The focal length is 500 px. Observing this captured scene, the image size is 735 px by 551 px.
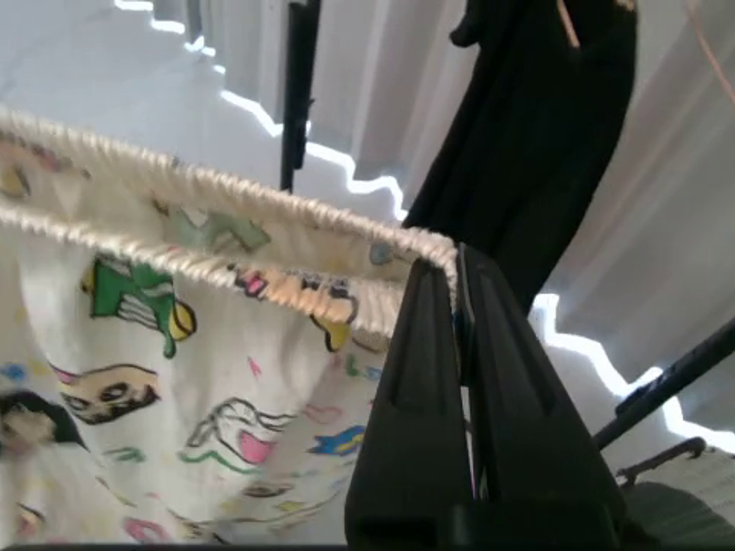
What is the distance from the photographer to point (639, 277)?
126.8 cm

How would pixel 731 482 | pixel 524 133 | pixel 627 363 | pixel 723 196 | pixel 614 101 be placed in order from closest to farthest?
pixel 614 101 < pixel 524 133 < pixel 731 482 < pixel 723 196 < pixel 627 363

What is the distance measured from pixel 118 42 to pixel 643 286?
1.882 metres

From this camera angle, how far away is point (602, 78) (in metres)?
0.443

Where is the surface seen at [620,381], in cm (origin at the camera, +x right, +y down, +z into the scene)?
(69.4, 29.2, 128.9)

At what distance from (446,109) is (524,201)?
0.867 meters

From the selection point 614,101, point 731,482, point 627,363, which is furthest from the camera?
point 627,363

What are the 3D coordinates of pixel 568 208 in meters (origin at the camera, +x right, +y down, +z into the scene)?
(0.224, -0.074, 0.530)

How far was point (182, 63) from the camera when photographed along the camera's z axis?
69.22 inches

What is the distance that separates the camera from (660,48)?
95.6 cm

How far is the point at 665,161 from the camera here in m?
1.071

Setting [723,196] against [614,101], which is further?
[723,196]

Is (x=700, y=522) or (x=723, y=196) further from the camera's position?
(x=723, y=196)

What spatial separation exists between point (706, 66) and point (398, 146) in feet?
2.864

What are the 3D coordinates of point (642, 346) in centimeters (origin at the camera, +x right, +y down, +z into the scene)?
(78.9, 20.4, 134.5)

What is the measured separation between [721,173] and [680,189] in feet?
0.297

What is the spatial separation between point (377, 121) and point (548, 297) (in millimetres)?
751

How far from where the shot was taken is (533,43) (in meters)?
0.512

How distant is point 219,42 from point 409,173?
0.832m

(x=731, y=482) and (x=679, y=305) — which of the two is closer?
(x=731, y=482)

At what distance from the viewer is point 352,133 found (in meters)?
1.626

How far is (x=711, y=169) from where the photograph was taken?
39.94 inches

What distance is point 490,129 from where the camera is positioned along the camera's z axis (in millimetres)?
612
